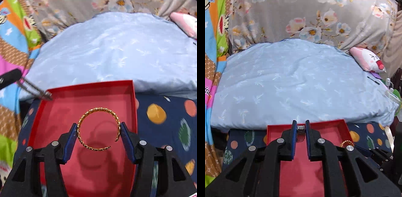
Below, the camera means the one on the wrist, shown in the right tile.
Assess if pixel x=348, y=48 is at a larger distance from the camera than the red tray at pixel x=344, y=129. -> Yes.
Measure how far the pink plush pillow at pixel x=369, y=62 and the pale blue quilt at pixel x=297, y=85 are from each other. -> 30 in.
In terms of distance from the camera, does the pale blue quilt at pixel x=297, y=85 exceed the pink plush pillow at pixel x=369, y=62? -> No.
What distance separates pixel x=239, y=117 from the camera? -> 9 in.
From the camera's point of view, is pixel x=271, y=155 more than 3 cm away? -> Yes.
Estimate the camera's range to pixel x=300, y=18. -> 23 in.
